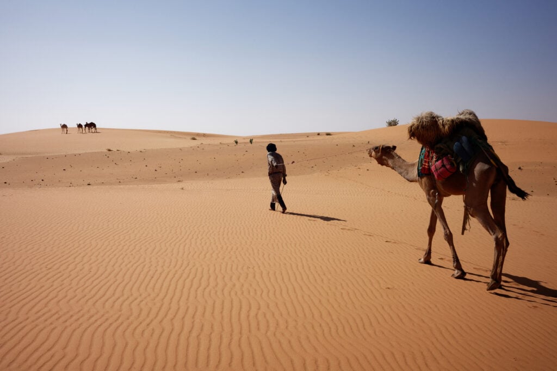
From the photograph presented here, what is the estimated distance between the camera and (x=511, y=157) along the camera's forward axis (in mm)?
25906

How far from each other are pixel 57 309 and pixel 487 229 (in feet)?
23.0

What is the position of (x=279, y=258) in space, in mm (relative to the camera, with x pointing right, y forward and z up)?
(18, 8102, -1604)

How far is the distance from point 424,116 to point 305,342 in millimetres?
4769

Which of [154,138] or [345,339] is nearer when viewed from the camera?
[345,339]

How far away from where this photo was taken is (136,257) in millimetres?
7938

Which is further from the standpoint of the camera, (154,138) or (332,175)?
(154,138)

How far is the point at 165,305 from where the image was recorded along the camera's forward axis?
5.65m

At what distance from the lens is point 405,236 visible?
10344 millimetres

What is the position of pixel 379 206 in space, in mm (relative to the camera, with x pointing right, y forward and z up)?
(4090, 14898, -844)

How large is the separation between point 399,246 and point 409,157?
19112 millimetres

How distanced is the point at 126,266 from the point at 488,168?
691 centimetres

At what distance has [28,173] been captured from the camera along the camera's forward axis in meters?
26.4

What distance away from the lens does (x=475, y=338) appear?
486 cm

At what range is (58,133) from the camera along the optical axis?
6231cm

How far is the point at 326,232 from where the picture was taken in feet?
34.2

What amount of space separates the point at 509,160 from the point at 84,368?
27.8 meters

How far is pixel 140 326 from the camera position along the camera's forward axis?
4988 millimetres

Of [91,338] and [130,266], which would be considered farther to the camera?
[130,266]

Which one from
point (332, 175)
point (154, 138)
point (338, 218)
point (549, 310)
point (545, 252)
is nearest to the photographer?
point (549, 310)

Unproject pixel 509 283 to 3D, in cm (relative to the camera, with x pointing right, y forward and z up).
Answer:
(432, 691, -183)

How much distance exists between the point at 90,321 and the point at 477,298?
5.94m

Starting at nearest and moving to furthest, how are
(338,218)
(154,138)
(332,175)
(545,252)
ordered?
(545,252) < (338,218) < (332,175) < (154,138)
